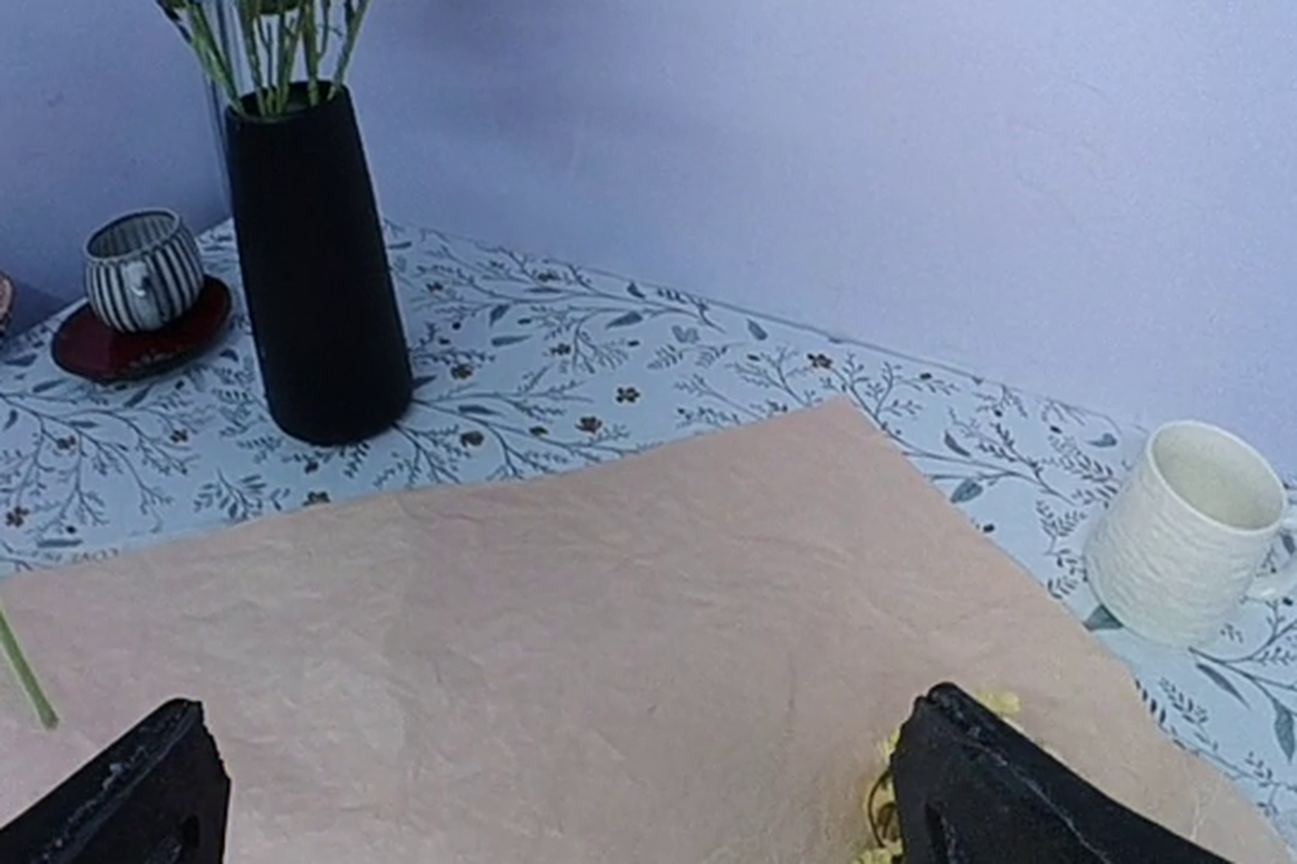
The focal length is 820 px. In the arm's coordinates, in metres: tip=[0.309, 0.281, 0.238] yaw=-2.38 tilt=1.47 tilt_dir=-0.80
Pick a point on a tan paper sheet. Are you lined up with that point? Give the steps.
Tan paper sheet: pixel (611, 685)
Where the gripper would land if lowered vertically: below the image
Offset right in the image ≈ 0.017 m
Offset up in the image ≈ 0.161 m
Image right, in the arm's axes = (cos(yaw), sin(yaw)) = (cos(-2.38), sin(-2.38)) = (-0.724, -0.690)
Image up, in the arm's axes = (-sin(yaw), cos(yaw)) = (0.690, -0.724)
Move = offset right × image right + offset up × image up = 0.017 × (-0.724, -0.690) + 0.161 × (0.690, -0.724) = (0.099, -0.128) m
Target = tip + move = (0.309, 0.281) + (0.099, -0.128) = (0.408, 0.153) m
Distance to move = √(0.099² + (-0.128)²) = 0.162 m
Lined up (within 0.02 m)? 0.162 ≥ 0.02, so no
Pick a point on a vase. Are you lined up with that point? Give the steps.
Vase: pixel (324, 314)
Where the gripper would land if lowered vertically: below the image
Offset right in the image ≈ -0.135 m
Offset up in the image ≈ 0.338 m
Image right, in the arm's axes = (cos(yaw), sin(yaw)) = (cos(-2.38), sin(-2.38)) = (-0.724, -0.690)
Image up, in the arm's axes = (-sin(yaw), cos(yaw)) = (0.690, -0.724)
Move = offset right × image right + offset up × image up = -0.135 × (-0.724, -0.690) + 0.338 × (0.690, -0.724) = (0.331, -0.152) m
Target = tip + move = (0.309, 0.281) + (0.331, -0.152) = (0.640, 0.129) m
Distance to move = √(0.331² + (-0.152)²) = 0.364 m
Lined up (within 0.02 m)? 0.364 ≥ 0.02, so no
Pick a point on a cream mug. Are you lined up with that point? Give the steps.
Cream mug: pixel (1180, 546)
Where the gripper would land if lowered vertically: below the image
Offset right in the image ≈ 0.299 m
Offset up in the image ≈ 0.153 m
Image right, in the arm's axes = (cos(yaw), sin(yaw)) = (cos(-2.38), sin(-2.38)) = (-0.724, -0.690)
Image up, in the arm's axes = (-sin(yaw), cos(yaw)) = (0.690, -0.724)
Move = offset right × image right + offset up × image up = 0.299 × (-0.724, -0.690) + 0.153 × (0.690, -0.724) = (-0.111, -0.317) m
Target = tip + move = (0.309, 0.281) + (-0.111, -0.317) = (0.198, -0.036) m
Distance to move = √((-0.111)² + (-0.317)²) = 0.336 m
Lined up (within 0.02 m)? 0.336 ≥ 0.02, so no
